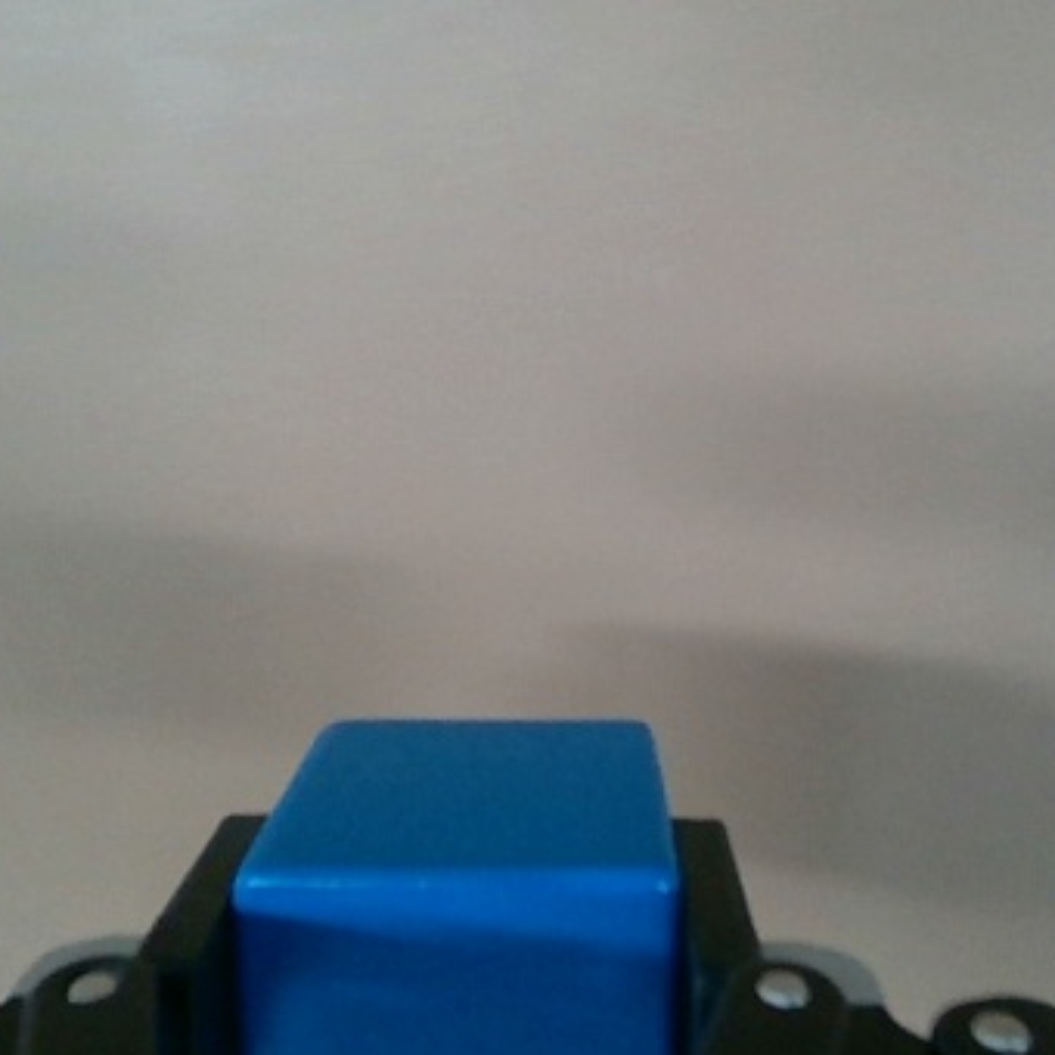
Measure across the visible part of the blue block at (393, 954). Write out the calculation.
Actual size: about 4.6 cm
Edges: (240, 954), (677, 954)
Size in pixels = 677 - 240 = 437 px
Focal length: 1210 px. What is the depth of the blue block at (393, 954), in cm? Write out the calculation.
Depth = focal length * actual size / size in pixels = 1210 * 4.6 / 437 = 12.7 cm
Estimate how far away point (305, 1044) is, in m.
0.13
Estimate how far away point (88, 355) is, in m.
0.29
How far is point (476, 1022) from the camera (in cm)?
12.6
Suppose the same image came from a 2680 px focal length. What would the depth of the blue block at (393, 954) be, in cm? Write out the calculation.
Depth = focal length * actual size / size in pixels = 2680 * 4.6 / 437 = 28.2 cm
